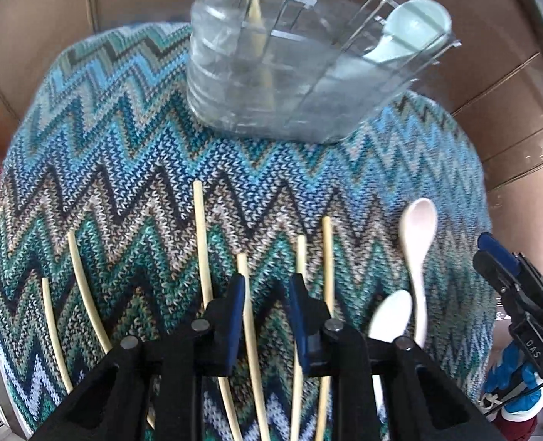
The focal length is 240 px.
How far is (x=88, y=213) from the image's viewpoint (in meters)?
0.116

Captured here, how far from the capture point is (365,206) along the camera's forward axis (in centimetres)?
18.3

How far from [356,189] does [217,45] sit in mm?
147

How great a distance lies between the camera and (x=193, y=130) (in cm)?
15.3

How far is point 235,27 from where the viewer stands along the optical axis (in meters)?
0.074

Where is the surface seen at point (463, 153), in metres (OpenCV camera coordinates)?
(0.298, -0.103, 0.267)

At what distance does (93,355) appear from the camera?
0.318ft

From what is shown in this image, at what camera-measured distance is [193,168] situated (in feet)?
0.479

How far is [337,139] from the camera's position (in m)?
0.180

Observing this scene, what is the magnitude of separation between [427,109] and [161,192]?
354mm

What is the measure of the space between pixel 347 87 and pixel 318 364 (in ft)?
0.445

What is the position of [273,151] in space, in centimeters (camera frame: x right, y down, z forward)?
(0.1, -5.0, 16.8)

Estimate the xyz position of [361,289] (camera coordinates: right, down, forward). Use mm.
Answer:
(68, 52, 164)

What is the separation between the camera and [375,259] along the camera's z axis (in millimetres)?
174

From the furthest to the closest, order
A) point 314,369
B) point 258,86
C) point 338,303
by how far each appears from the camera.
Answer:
point 338,303
point 258,86
point 314,369

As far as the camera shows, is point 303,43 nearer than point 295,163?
Yes

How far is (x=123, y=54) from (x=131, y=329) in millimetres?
228

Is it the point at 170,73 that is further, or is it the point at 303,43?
the point at 170,73

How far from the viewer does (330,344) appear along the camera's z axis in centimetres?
7.4

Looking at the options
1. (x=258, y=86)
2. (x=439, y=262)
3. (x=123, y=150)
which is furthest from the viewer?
(x=439, y=262)

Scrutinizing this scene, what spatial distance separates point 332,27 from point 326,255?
136 mm

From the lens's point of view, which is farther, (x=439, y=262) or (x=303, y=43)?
(x=439, y=262)

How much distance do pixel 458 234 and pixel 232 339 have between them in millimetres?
290
